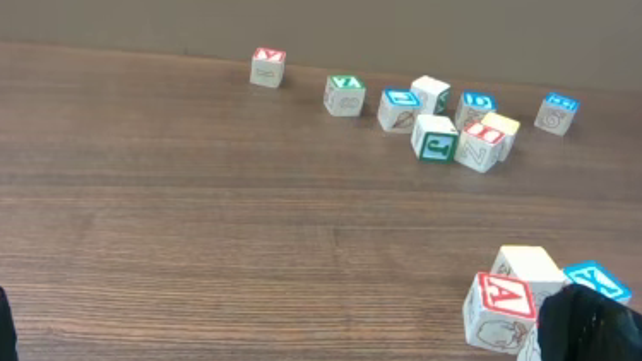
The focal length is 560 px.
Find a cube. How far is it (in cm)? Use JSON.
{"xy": [497, 310], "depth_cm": 29.8}
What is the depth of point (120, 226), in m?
0.360
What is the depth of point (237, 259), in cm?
34.7
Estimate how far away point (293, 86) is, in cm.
57.7
